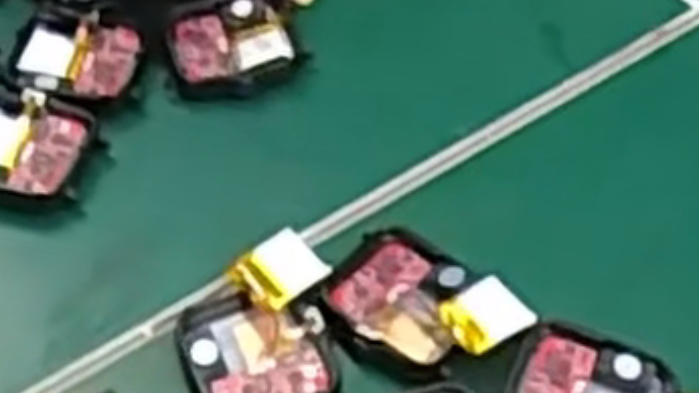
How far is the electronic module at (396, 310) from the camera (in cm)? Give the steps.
Endpoints: (333, 271), (454, 349)
Real size ≈ 4.1 cm
Apparent size = √((454 − 333)² + (349 − 271)²) = 144 px
Focal length ≈ 1480 px
Depth = focal length × real size / apparent size = 1480 × 4.1 / 144 = 42.1 cm
